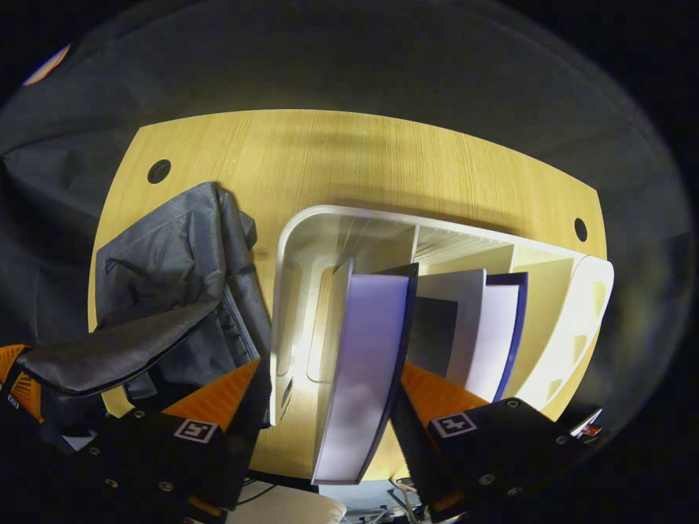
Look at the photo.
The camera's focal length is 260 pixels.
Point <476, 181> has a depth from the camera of 363mm.
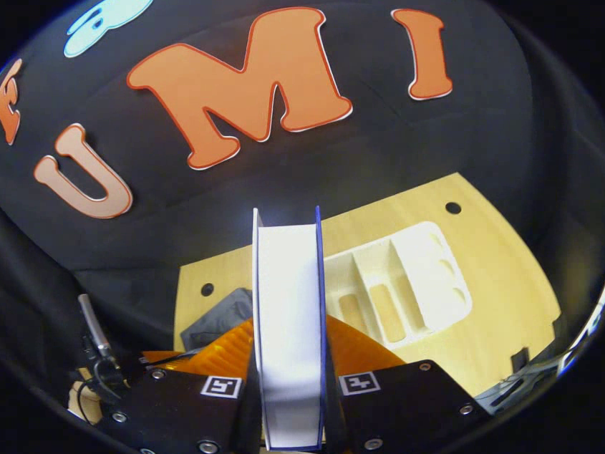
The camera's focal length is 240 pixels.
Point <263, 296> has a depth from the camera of 106mm.
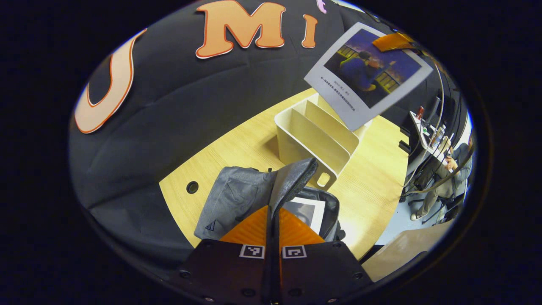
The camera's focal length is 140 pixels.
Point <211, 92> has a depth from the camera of 367mm.
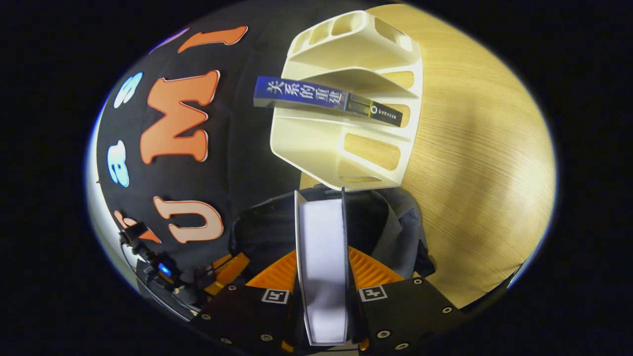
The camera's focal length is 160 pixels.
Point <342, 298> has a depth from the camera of 87mm.
